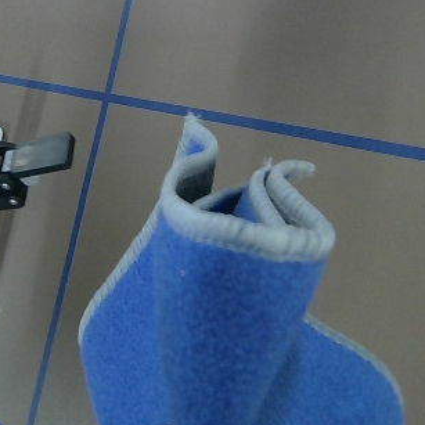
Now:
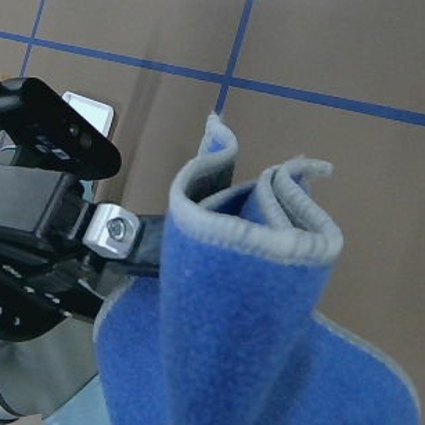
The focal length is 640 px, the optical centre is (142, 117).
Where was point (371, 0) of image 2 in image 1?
[231, 18]
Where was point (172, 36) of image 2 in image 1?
[55, 56]
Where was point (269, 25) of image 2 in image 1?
[143, 43]
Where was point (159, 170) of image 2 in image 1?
[48, 188]
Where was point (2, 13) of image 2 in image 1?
out of view
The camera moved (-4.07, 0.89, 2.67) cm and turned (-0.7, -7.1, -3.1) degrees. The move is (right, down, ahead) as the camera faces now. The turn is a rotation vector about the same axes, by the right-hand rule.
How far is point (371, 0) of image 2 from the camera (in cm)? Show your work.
Same point in image 1: (231, 18)
Lens distortion: small
With the camera's turn undone = (231, 18) rotated by (0.7, 7.1, 3.1) degrees = (320, 15)
Shift in x = 320 - 371 = -51 px
Pixels from centre = 320 - 142 = 178 px
Depth = (focal length · move right - pixels from centre · move ahead) / shift = (640 · (-4.07) - 178 · 2.67) / (-51) = (-2604.8 - 475.26) / (-51) = -3080.06 / (-51) = 60.4 cm
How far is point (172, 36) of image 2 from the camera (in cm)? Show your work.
Same point in image 1: (55, 56)
Lens distortion: small
With the camera's turn undone = (55, 56) rotated by (0.7, 7.1, 3.1) degrees = (138, 46)
Shift in x = 138 - 172 = -34 px
Pixels from centre = 138 - 142 = -4 px
Depth = (focal length · move right - pixels from centre · move ahead) / shift = (640 · (-4.07) - (-4) · 2.67) / (-34) = (-2604.8 - (-10.68)) / (-34) = -2594.12 / (-34) = 76.3 cm
